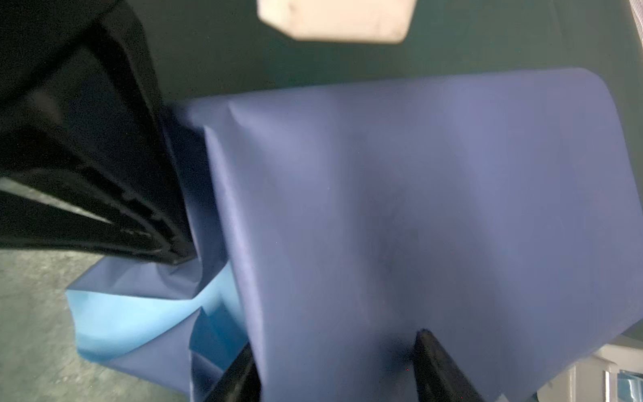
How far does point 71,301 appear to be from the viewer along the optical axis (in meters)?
0.131

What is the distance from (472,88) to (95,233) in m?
0.157

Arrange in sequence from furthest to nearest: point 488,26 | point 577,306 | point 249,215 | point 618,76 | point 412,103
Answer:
point 618,76
point 488,26
point 577,306
point 412,103
point 249,215

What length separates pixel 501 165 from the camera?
12.4cm

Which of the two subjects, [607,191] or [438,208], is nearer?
[438,208]

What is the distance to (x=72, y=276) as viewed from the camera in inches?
5.19

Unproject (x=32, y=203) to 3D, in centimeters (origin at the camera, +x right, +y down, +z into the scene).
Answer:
(-7.7, 0.0, 7.7)

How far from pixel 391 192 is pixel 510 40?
9.62 inches

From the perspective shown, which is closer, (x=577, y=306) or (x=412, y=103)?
(x=412, y=103)

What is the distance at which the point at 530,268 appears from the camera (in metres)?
0.122

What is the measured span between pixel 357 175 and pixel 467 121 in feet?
0.212

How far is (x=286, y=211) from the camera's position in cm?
8.4

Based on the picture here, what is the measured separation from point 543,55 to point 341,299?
31.2 cm

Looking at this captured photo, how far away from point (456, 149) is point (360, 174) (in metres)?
0.051

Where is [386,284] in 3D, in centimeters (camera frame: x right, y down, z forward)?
(2.4, 2.8, 9.6)

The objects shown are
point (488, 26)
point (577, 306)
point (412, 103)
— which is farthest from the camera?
point (488, 26)

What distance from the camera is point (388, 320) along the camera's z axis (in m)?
0.095

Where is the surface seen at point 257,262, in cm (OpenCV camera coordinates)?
(-1.8, 1.7, 8.2)

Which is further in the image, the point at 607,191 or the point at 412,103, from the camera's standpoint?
the point at 607,191

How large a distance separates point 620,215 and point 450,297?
13.7cm

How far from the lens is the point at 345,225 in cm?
9.2

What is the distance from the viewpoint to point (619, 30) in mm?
297

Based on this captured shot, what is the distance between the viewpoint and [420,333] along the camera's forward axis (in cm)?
8.5
